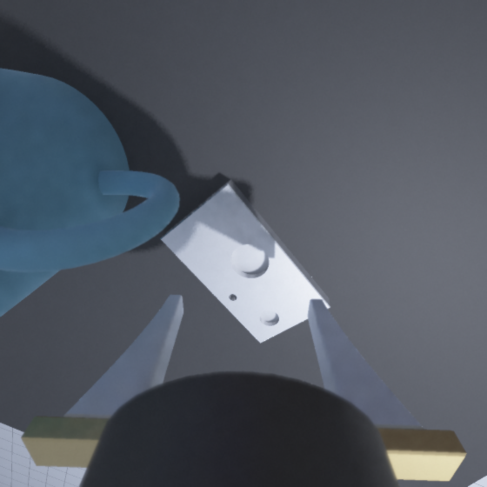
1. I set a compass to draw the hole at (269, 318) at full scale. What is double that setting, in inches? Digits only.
0.4
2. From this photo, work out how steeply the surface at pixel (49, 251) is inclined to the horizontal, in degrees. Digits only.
36
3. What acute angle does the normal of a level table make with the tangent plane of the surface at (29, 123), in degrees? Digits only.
1
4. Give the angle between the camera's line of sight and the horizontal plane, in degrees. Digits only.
63
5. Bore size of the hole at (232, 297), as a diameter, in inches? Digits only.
0.2
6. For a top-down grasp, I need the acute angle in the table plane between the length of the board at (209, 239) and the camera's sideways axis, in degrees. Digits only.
50
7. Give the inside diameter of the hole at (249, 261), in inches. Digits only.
0.8
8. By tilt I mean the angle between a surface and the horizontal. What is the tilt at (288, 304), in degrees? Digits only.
0
